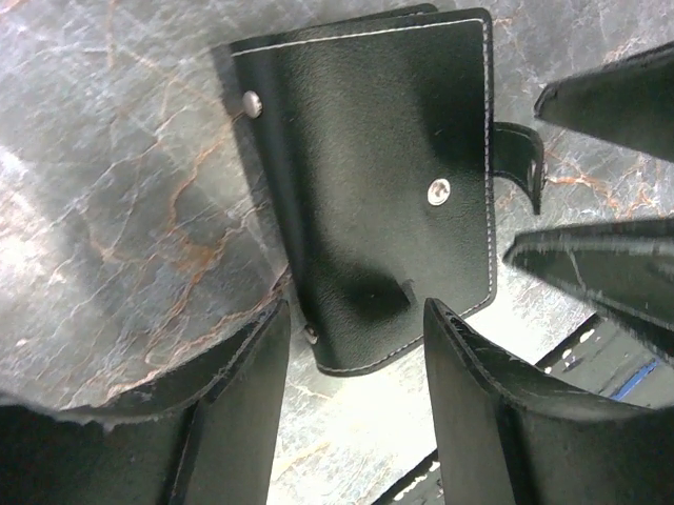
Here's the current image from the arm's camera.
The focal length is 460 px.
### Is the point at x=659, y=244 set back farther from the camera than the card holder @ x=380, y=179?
No.

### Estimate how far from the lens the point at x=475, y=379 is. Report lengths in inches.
3.3 inches.

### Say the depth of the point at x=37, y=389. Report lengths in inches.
5.0 inches.

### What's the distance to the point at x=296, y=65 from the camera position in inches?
4.5 inches.

